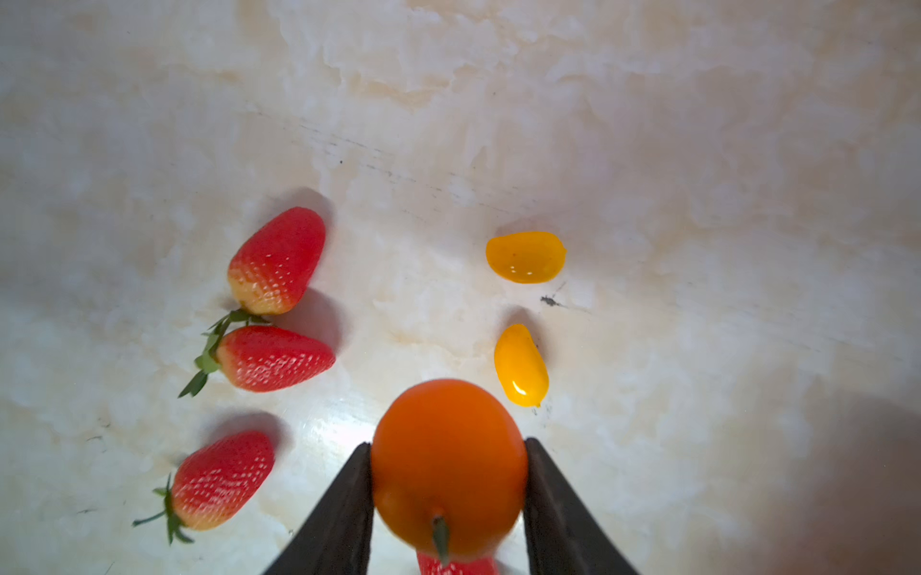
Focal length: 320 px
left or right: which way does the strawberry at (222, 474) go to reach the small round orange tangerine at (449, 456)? right
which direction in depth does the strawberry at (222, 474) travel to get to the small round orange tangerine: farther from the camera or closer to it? closer
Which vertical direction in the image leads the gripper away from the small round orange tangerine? down
